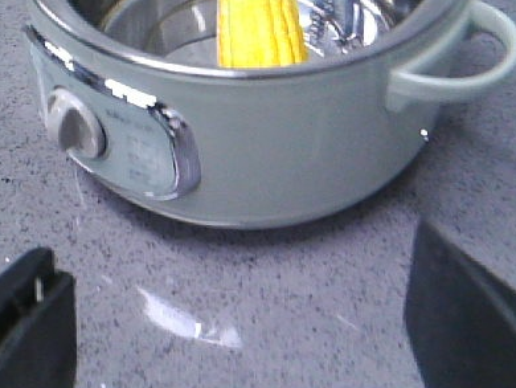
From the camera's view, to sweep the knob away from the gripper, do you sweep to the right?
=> no
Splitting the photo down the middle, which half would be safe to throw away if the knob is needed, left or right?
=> right
